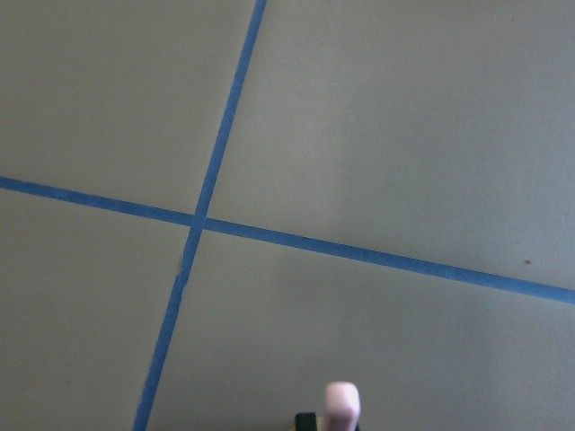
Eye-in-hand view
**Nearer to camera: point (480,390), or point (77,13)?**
point (480,390)

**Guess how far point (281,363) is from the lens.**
30.6cm

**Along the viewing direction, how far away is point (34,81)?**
38.3cm

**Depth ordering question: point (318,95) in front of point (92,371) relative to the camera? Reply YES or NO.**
NO

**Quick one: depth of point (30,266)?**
33.2cm

